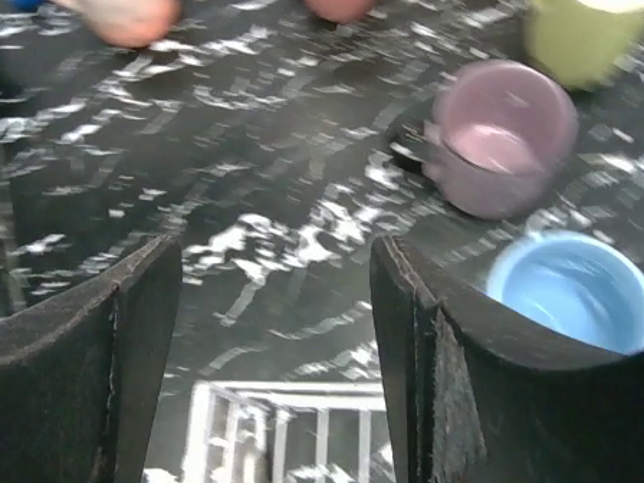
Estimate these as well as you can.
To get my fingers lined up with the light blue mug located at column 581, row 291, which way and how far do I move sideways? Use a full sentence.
The lateral move that lines the hand up with the light blue mug located at column 581, row 291 is 19.7 cm right.

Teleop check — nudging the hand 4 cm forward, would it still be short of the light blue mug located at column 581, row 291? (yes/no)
Yes

